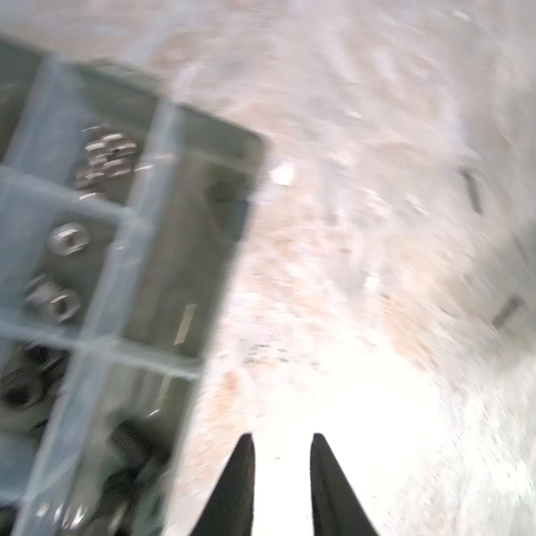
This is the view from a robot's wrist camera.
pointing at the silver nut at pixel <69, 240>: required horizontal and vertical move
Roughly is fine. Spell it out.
fifteen centimetres to the left, then one centimetre up
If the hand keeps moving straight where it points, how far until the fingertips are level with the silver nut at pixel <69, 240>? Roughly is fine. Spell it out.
thirteen centimetres
